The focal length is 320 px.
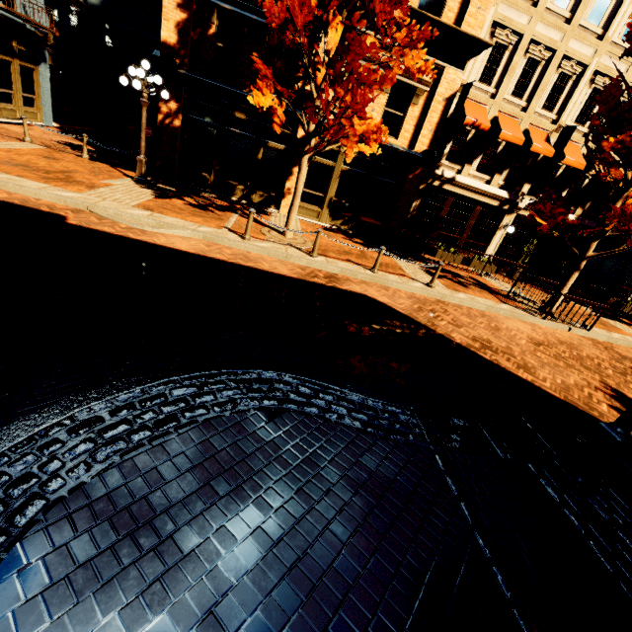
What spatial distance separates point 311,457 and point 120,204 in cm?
866

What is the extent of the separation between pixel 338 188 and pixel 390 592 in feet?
46.2

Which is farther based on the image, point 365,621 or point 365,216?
point 365,216

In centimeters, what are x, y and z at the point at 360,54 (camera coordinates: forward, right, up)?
(703, 100, 581)

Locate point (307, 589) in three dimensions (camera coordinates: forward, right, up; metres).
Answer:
(2.18, -0.06, -1.89)

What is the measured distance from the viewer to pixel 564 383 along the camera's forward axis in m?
6.91

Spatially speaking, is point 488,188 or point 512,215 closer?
point 488,188

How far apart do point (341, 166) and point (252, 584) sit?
14.2 metres

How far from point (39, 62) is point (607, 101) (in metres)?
24.3

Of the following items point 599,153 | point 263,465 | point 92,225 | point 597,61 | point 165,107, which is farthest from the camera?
point 597,61

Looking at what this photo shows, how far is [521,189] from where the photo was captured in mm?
15047

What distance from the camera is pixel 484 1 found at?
11.4 meters

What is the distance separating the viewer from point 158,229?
25.9 ft

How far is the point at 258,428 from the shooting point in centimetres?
343

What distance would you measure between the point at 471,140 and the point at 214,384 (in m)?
15.7

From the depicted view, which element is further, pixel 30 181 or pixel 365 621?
pixel 30 181

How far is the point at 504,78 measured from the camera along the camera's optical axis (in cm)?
1292

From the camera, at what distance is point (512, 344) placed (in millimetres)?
8180

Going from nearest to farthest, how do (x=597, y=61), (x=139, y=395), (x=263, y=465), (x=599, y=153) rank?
(x=263, y=465) → (x=139, y=395) → (x=599, y=153) → (x=597, y=61)

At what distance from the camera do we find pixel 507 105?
44.3 ft

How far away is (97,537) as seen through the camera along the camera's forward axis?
2.20 metres

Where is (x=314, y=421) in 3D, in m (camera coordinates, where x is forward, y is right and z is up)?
(3.73, -0.02, -1.24)

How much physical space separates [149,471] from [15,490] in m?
0.86
